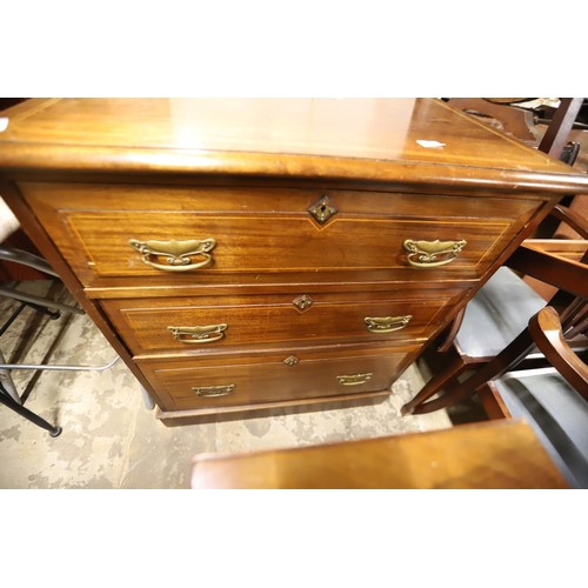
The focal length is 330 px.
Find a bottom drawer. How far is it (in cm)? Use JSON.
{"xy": [274, 376], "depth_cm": 100.0}
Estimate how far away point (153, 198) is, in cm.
52.3
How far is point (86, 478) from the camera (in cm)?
110.1
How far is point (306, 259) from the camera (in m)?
0.649
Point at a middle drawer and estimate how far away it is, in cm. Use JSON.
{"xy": [273, 318], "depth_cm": 77.7}
